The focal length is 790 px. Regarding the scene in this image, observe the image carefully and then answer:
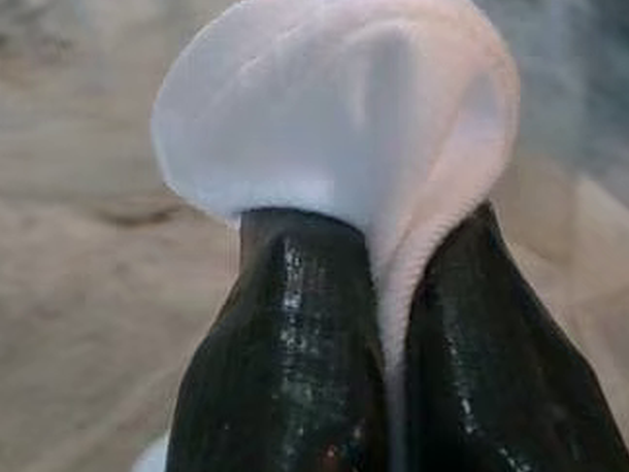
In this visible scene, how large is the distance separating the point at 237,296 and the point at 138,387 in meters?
0.766

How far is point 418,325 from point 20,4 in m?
1.021

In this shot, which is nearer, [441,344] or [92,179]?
[441,344]

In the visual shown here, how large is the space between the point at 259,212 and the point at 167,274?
778 mm

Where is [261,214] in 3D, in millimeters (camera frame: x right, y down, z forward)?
(-5, -2, 81)

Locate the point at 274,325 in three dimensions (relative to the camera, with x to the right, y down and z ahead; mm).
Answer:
(-3, 7, 63)

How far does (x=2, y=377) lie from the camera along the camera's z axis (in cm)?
79.2

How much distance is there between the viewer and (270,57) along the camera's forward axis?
0.079m

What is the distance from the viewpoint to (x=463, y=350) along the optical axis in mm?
62

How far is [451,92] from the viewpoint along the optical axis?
0.072m

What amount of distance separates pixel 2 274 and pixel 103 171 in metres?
0.152

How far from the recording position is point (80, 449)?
0.772 m

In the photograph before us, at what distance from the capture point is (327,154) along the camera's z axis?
2.95 inches

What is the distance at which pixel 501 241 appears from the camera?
0.238ft

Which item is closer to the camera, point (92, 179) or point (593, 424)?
point (593, 424)

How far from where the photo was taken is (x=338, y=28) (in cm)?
7.4

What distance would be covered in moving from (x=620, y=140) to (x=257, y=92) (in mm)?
978

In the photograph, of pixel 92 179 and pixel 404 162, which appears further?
pixel 92 179

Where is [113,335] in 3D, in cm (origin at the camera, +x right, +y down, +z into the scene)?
(-20.5, 9.9, 81.8)

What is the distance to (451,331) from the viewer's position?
6.3 centimetres
